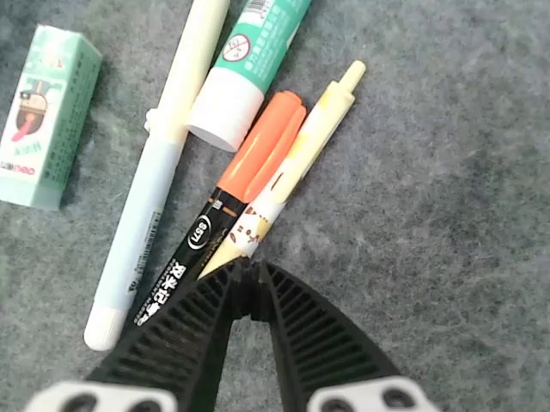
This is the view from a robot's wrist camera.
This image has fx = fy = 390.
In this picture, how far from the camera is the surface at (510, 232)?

13.7 cm

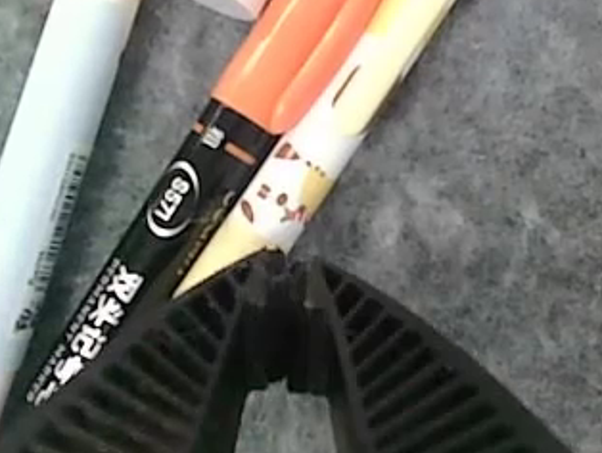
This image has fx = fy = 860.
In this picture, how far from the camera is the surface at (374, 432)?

9.3 cm

